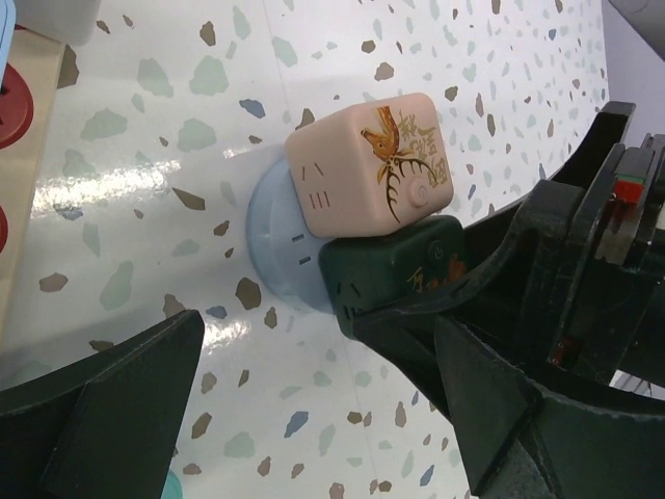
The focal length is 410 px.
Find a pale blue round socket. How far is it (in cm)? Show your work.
Position in the image: (285, 250)
Endpoints: (255, 188), (324, 312)
Apparent span = √((324 - 255)² + (312 - 188)²) = 142 px
True span ≈ 8.0 cm
Distance from the camera = focal length × true span / apparent span = 410 × 8.0 / 142 = 23.1 cm
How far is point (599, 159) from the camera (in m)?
0.162
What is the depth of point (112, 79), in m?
0.187
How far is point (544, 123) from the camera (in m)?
0.435
